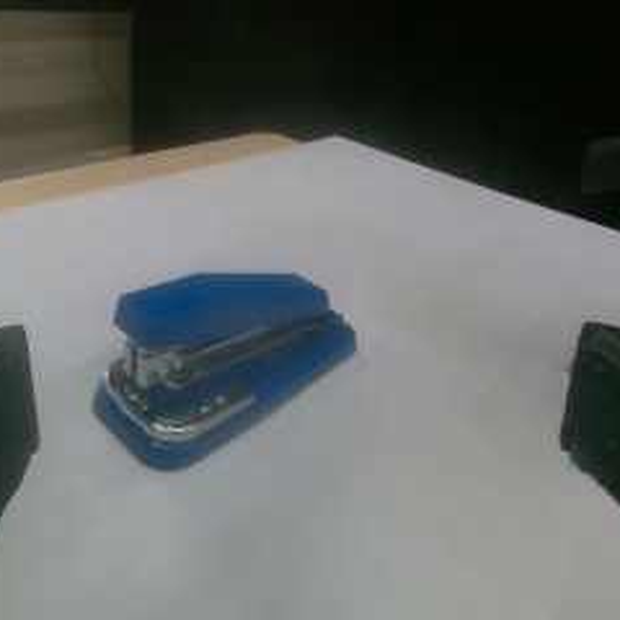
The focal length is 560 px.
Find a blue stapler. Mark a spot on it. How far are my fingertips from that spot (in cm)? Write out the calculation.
Where the fingertips would meet: pixel (288, 347), depth ~ 11.4 cm
Blue stapler: pixel (238, 337), depth ~ 24.8 cm
Ahead = object depth - fingertip depth = 24.8 - 11.4 = 13.4 cm
Right of the fingertips ~ -1.0 cm
Down from the fingertips ~ 0.4 cm
Straight-line distance = sqrt(ahead**2 + right**2 + down**2) = sqrt(13.4**2 + (-1.0)**2 + 0.4**2) = 13.4 cm
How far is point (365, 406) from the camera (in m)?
0.263
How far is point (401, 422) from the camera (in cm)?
25.7
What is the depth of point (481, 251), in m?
0.420
